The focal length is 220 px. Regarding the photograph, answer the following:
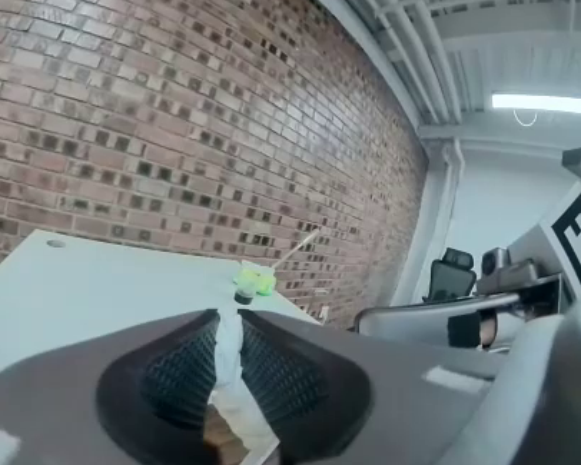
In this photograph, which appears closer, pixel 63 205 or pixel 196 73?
pixel 63 205

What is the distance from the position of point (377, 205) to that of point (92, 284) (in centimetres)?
196.9

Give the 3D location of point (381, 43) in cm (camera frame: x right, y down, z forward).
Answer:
(92.1, -159.2, 151.3)

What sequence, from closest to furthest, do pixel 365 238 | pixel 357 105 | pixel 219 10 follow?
pixel 219 10
pixel 357 105
pixel 365 238

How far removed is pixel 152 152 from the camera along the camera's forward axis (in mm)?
579

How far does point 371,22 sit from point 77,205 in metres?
2.366

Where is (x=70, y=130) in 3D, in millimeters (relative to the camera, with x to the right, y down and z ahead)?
(-629, -292, 373)

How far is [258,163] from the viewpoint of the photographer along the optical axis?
0.904m

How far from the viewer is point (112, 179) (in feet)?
1.672

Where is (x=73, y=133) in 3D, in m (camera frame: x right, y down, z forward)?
(-0.623, -0.284, 0.382)

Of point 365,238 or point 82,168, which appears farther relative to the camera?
point 365,238

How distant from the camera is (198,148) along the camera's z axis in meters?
0.693

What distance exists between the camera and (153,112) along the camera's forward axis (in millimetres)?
541

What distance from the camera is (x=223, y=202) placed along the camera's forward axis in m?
0.833

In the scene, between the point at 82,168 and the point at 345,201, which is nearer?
the point at 82,168

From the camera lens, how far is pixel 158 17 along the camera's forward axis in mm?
430

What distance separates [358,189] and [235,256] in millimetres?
1059

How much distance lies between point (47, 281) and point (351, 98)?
170.3cm

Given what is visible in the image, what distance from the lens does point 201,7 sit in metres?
0.518

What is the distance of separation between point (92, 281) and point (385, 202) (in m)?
2.162

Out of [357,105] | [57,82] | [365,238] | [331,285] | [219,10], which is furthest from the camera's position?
[365,238]

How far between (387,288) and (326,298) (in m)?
1.470

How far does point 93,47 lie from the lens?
0.329 meters
